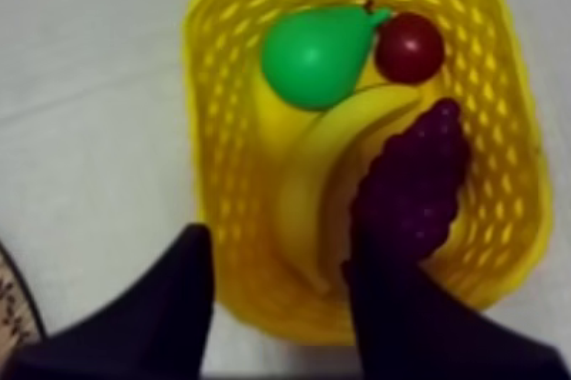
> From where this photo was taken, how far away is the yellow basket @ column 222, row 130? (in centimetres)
31.0 centimetres
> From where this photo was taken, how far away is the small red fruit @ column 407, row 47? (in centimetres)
34.6 centimetres
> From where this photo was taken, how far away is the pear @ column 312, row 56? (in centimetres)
33.2 centimetres
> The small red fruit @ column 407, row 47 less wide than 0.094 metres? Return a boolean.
true
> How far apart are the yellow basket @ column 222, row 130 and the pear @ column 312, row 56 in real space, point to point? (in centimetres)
7.0 centimetres
